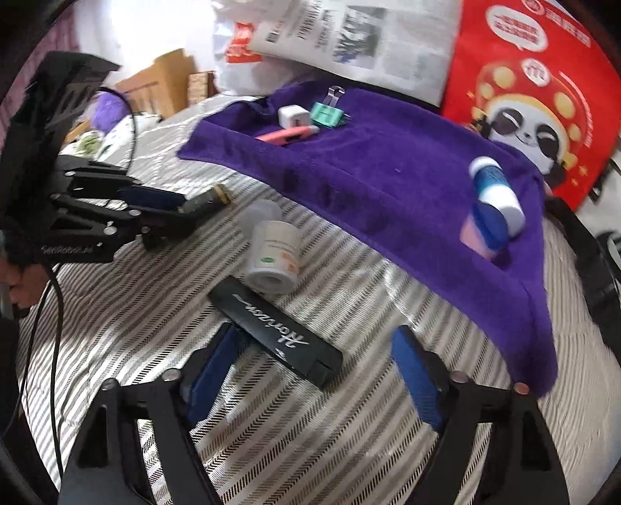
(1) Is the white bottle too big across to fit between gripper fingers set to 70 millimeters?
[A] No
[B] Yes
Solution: A
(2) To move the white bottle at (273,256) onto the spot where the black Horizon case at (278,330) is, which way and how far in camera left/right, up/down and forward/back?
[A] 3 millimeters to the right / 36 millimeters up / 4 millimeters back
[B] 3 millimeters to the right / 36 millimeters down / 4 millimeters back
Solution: B
